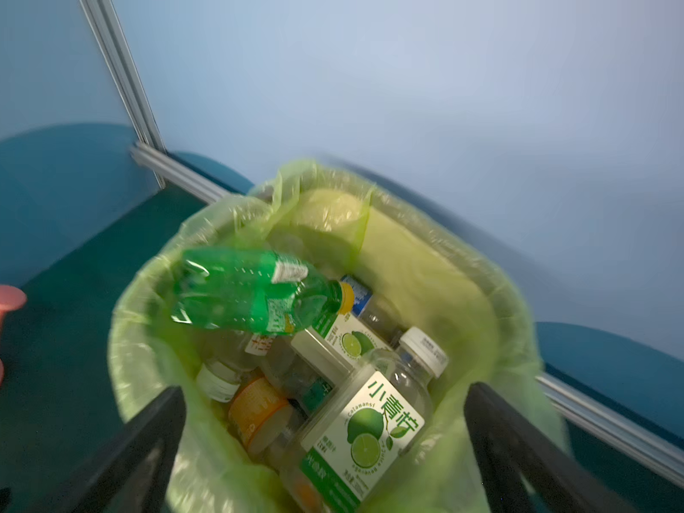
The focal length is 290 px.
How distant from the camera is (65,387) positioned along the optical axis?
413 mm

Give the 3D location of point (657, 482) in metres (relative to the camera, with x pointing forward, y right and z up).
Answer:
(0.468, 0.441, -0.299)

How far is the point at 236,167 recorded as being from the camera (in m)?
0.53

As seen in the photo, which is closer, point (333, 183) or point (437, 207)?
point (333, 183)

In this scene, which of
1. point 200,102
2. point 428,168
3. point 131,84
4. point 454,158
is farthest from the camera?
point 131,84

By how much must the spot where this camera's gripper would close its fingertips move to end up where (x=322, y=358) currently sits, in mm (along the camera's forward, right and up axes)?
(196, -11, -50)

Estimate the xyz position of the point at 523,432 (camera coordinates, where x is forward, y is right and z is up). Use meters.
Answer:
(0.075, 0.043, -0.039)

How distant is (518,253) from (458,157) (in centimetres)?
13.8

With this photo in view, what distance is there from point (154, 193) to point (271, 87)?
46.1cm

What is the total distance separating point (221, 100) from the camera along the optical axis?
1.407 feet

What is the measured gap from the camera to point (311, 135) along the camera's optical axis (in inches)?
15.60

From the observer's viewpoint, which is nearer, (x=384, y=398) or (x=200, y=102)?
(x=384, y=398)

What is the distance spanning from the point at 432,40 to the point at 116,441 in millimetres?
328

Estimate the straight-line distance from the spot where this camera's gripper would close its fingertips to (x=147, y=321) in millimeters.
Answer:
158

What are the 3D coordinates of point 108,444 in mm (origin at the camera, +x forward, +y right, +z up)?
(71, -59, -44)

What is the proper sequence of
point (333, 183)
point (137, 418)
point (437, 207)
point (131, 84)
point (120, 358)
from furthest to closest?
1. point (131, 84)
2. point (437, 207)
3. point (333, 183)
4. point (120, 358)
5. point (137, 418)

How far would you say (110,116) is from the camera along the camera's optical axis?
502mm

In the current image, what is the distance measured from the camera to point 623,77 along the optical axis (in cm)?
22.4

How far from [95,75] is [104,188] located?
0.20 metres

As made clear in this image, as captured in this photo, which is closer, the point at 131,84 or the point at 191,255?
the point at 191,255

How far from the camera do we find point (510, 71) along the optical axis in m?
0.25

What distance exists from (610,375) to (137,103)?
2.885 ft

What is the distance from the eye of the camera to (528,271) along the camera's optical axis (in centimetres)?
38.2

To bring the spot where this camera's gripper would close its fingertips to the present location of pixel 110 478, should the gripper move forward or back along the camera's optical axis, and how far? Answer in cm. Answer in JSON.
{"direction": "back", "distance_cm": 2.9}

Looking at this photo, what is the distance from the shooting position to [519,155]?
29.6 cm

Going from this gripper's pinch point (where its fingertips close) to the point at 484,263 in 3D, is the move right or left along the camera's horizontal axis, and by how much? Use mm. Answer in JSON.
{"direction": "right", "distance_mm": 130}

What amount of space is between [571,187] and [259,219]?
0.987 feet
